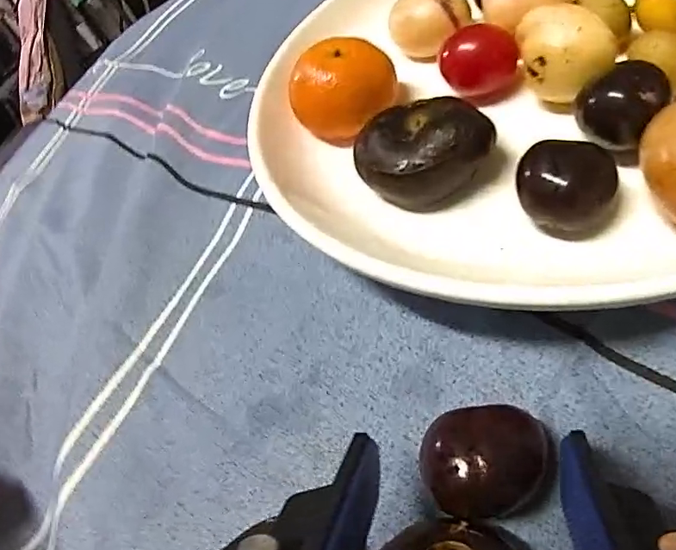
**What distance is the spot at pixel x=206, y=415 from the camera at? Answer in cm. Round it. Leave out the unit.**
19

**So how far is the spot at pixel x=603, y=219 from the spot at pixel x=226, y=419? Answer in cm. Round it. Leave out the unit.**
15

**What's the extra depth of the spot at pixel x=226, y=419 beyond the spot at pixel x=616, y=131? Answer in cm. Round it. Leave out the unit.**
4

**camera distance: the spot at pixel x=143, y=540 less than the spot at pixel x=336, y=96? Answer yes or no.**
Yes

**The spot at pixel x=606, y=26 is how far from the camera? Answer in cm. Round it. Leave out the unit.**
16

